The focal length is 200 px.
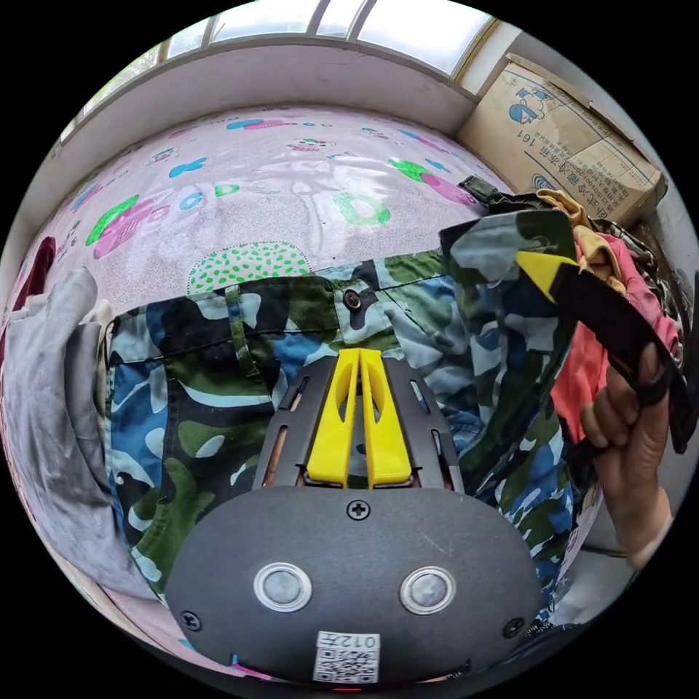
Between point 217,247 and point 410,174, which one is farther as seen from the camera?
point 410,174

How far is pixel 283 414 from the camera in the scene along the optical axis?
0.08 m

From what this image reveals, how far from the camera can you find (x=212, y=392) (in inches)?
5.74

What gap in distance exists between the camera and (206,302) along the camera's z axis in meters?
0.15

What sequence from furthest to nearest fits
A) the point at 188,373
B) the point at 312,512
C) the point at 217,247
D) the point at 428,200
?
1. the point at 428,200
2. the point at 217,247
3. the point at 188,373
4. the point at 312,512

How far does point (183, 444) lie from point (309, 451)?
0.14m

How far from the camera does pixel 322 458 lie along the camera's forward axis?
0.07 metres

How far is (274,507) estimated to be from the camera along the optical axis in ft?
0.15

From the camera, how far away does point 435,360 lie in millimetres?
216

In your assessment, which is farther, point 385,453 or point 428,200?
point 428,200

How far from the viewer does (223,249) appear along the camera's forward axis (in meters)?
0.21

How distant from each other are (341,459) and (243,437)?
0.12 meters

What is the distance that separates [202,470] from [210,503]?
3.2 cm

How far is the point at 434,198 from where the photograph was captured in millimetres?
369

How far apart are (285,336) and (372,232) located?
214mm

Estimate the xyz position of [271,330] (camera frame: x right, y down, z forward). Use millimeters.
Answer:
(-68, -21, 165)

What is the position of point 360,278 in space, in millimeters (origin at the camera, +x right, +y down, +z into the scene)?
(9, -89, 227)

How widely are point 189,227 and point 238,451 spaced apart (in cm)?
30.7

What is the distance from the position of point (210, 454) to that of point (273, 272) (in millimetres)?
195

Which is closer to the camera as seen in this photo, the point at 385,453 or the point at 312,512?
the point at 312,512

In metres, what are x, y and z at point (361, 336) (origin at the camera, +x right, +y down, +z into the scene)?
(0.008, -0.018, 0.187)

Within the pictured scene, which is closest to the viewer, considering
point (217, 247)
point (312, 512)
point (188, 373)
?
point (312, 512)

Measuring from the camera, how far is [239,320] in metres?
0.15
